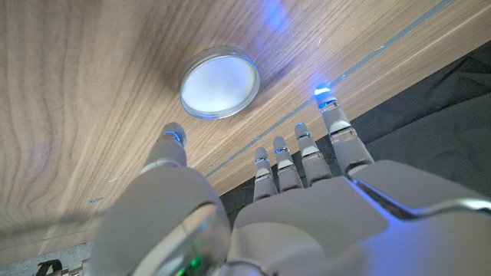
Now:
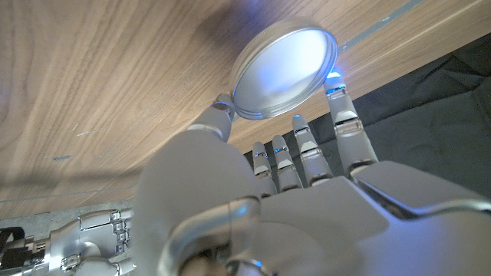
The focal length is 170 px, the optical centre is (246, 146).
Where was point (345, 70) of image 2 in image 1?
[350, 92]
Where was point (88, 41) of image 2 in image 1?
[117, 117]
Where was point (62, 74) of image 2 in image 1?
[98, 142]
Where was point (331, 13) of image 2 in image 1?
[324, 54]
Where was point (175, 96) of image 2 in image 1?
[189, 140]
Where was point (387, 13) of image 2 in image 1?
[380, 42]
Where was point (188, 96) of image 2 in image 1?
[200, 138]
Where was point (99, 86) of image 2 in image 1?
[126, 144]
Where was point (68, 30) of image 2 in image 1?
[102, 113]
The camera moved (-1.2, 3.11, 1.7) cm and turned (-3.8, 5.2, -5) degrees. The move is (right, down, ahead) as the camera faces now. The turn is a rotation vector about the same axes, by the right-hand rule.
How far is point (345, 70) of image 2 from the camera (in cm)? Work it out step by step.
Match in image 1: (350, 92)
Lens distortion: small, but non-square pixels can throw off triangulation
Depth by eye ≈ 34.3 cm
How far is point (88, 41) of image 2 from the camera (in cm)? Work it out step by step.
Match in image 1: (117, 117)
Lens distortion: small, but non-square pixels can throw off triangulation
Depth by eye ≈ 14.7 cm
